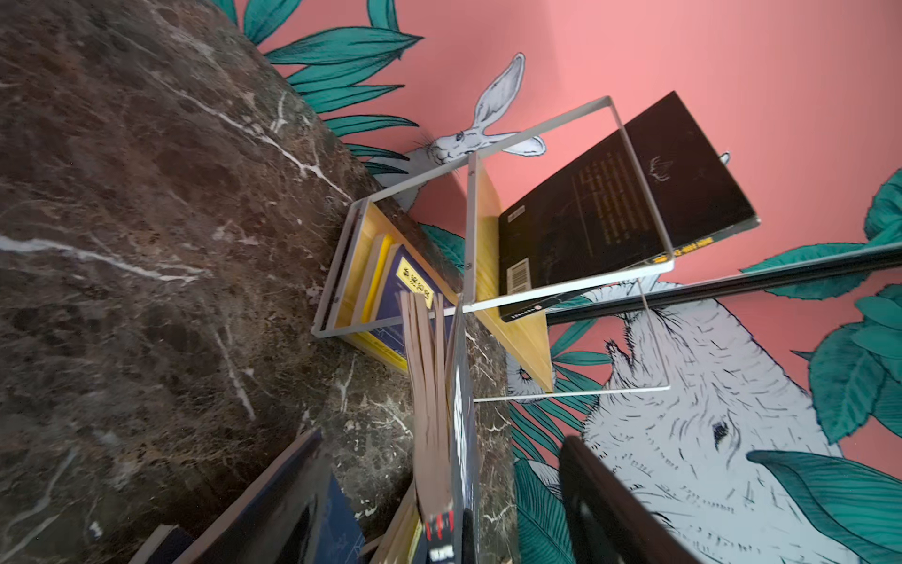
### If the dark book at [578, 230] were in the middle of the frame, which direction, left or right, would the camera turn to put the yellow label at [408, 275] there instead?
left

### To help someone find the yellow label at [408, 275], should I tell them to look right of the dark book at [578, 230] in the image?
no

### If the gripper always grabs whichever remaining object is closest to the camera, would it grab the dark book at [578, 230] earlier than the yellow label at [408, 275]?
yes

